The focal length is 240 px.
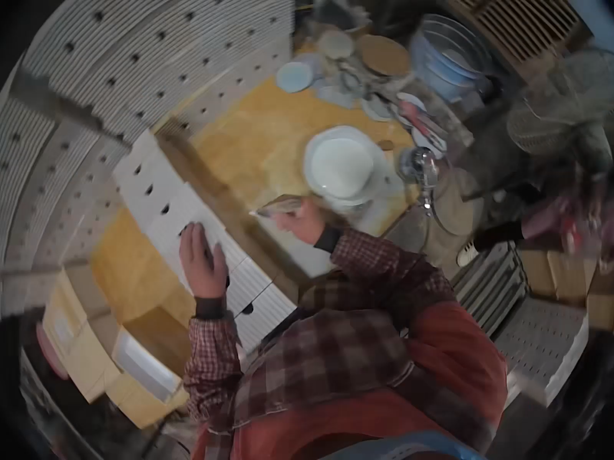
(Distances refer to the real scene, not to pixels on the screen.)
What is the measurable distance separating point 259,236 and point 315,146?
0.842 feet

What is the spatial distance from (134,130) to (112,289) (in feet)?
1.64

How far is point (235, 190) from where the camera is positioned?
59.2 cm

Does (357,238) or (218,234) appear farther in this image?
(218,234)

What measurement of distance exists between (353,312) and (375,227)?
1.116 ft

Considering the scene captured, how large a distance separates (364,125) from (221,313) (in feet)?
1.94

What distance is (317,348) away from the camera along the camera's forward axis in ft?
0.84

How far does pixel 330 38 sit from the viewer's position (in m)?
0.58

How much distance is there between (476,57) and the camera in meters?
0.52

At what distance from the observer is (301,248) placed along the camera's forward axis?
0.62m

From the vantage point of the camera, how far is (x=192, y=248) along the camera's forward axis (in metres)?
0.38

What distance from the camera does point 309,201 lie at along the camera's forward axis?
37.4 cm

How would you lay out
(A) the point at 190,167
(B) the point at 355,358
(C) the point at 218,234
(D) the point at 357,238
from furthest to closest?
1. (A) the point at 190,167
2. (C) the point at 218,234
3. (D) the point at 357,238
4. (B) the point at 355,358

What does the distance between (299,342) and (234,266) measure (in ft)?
0.62

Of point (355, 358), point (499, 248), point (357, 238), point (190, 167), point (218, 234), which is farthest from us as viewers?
point (499, 248)

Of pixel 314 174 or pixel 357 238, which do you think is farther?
pixel 314 174

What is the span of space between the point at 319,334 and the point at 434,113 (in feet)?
2.43

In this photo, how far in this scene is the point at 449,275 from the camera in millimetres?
1249

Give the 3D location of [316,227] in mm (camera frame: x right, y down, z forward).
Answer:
(14, -4, 374)

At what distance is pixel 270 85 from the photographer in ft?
1.85

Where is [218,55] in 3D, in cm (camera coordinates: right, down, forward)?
(-20.8, -39.7, 40.3)

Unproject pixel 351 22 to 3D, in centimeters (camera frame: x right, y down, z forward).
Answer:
(13.5, -66.8, 53.2)

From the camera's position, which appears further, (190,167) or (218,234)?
(190,167)
